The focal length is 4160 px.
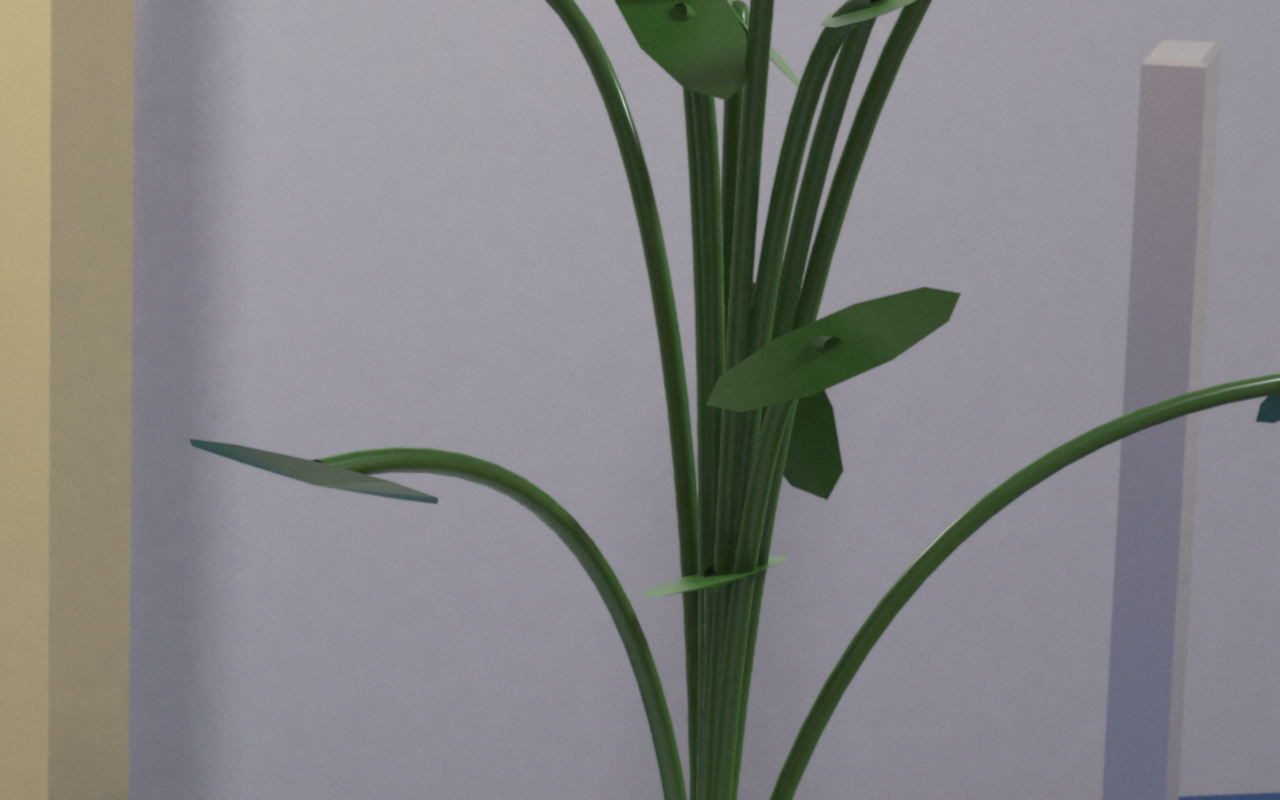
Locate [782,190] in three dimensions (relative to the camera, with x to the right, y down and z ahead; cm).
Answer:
(2.4, -3.5, 69.8)

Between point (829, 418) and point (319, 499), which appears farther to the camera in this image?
point (319, 499)

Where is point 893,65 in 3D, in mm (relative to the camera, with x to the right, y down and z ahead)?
(43, -57, 704)

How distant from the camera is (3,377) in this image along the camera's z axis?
3.19 m

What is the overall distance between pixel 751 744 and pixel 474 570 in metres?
0.32

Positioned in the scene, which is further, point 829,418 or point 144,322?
point 144,322

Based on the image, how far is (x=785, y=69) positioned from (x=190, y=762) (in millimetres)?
3117

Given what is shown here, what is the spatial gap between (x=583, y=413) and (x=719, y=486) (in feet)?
10.18

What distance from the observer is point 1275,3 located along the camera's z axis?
390.4cm

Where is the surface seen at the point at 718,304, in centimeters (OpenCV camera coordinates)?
(1.4, -1.6, 71.5)

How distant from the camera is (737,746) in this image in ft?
2.40

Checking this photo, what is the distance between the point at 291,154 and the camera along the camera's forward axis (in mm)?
3707

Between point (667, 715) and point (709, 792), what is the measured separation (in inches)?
0.92

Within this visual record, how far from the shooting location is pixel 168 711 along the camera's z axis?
3.78 metres

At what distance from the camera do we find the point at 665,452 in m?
3.84

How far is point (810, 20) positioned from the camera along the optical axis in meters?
3.80

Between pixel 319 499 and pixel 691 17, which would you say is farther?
pixel 319 499

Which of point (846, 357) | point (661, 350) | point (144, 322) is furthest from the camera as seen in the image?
point (144, 322)

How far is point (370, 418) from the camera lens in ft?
12.37

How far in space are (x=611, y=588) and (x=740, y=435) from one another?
3.9 centimetres

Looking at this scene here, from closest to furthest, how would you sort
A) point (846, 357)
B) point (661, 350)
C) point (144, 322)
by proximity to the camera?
point (846, 357), point (661, 350), point (144, 322)

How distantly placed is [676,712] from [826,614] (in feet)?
0.55

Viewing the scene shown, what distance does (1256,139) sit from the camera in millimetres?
3926
